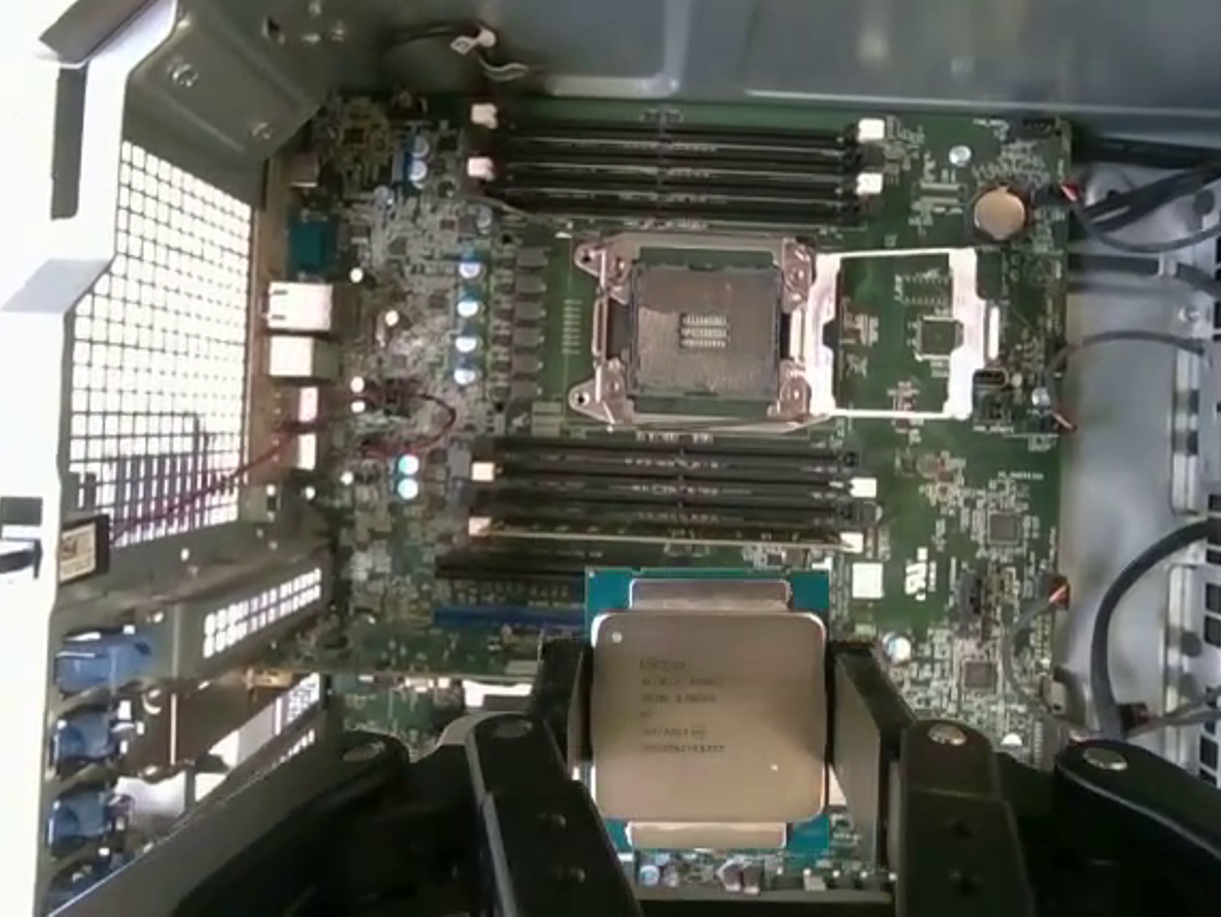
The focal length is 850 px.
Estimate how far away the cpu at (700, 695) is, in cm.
15.7
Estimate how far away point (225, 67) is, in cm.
23.4
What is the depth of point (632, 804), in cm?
15.6
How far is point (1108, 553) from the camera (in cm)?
34.9
